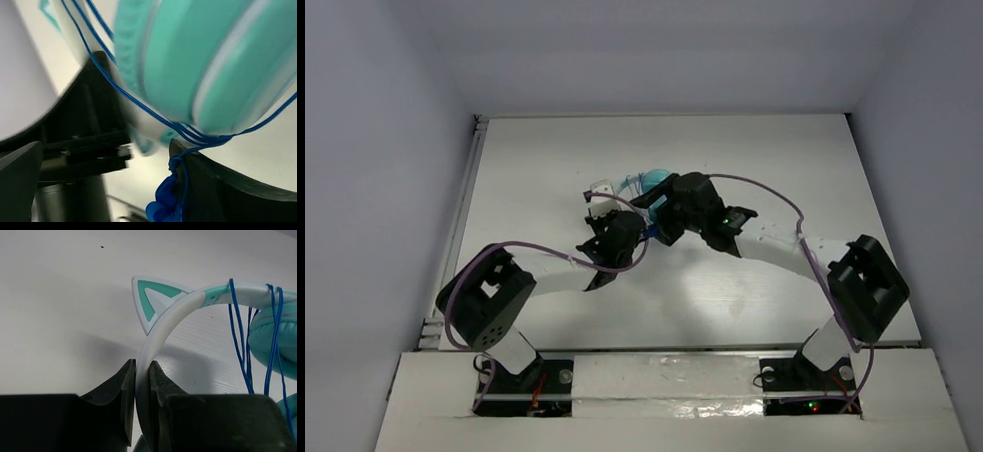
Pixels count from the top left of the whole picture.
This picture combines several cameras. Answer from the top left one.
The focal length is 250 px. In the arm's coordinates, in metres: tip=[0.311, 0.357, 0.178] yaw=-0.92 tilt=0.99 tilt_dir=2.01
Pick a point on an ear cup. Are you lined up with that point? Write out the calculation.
Ear cup: at (214, 44)
Going straight down, the gripper lands at: (248, 75)
Offset right in the picture ≈ 0.045 m (as if seen from straight overhead; perspective puts the point's pixel left of the landing spot)
Offset up in the picture ≈ 0.077 m
Picture right, in the arm's axes = (cos(yaw), sin(yaw)) = (cos(-0.92), sin(-0.92)) = (0.606, -0.796)
Picture up, in the arm's axes = (-sin(yaw), cos(yaw)) = (0.796, 0.606)
Move = offset right · picture right + offset up · picture up = 0.045 · (0.606, -0.796) + 0.077 · (0.796, 0.606) = (0.089, 0.011) m
Goal = tip + move = (0.311, 0.357) + (0.089, 0.011) = (0.400, 0.368) m
Distance to move = √(0.089² + 0.011²) = 0.090 m
Lined up (within 0.02 m)? 0.090 ≥ 0.02, so no
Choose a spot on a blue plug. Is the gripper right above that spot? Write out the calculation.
Blue plug: at (166, 213)
Going straight down, the gripper lands at: (248, 75)
Offset right in the picture ≈ 0.051 m (as if seen from straight overhead; perspective puts the point's pixel left of the landing spot)
Offset up in the picture ≈ -0.005 m
Picture right, in the arm's axes = (cos(yaw), sin(yaw)) = (cos(-0.92), sin(-0.92)) = (0.606, -0.796)
Picture up, in the arm's axes = (-sin(yaw), cos(yaw)) = (0.796, 0.606)
Move = offset right · picture right + offset up · picture up = 0.051 · (0.606, -0.796) + (-0.005) · (0.796, 0.606) = (0.027, -0.044) m
Goal = tip + move = (0.311, 0.357) + (0.027, -0.044) = (0.338, 0.313) m
Distance to move = √(0.027² + (-0.044)²) = 0.052 m
Lined up (within 0.02 m)? 0.052 ≥ 0.02, so no
